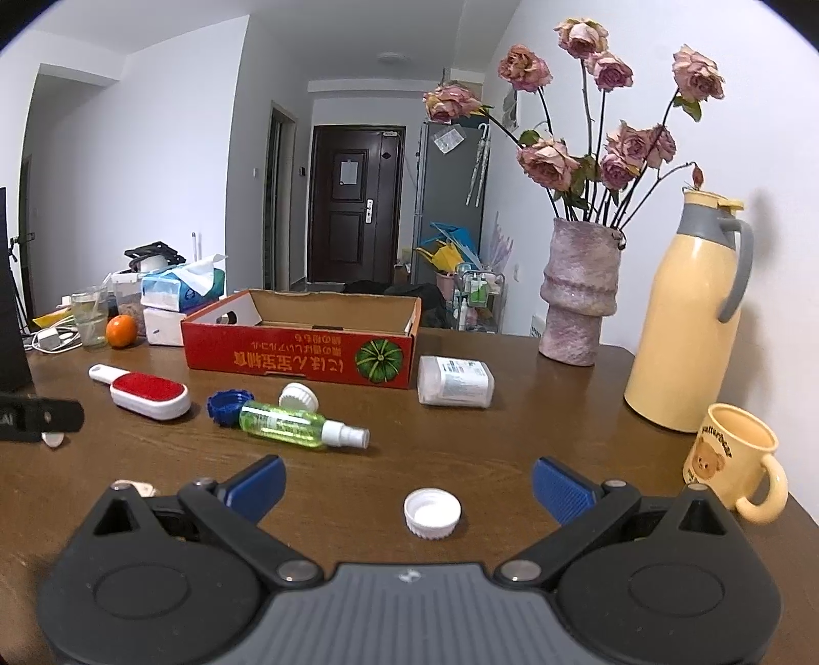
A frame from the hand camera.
The true width of the white cap @ <430, 511> is 4 centimetres.
From the viewpoint of this photo, the white cap @ <430, 511> is 26 centimetres away.
Weighing the yellow flask @ <701, 280> against the mug @ <732, 453> for camera distance, the nearer is the mug.
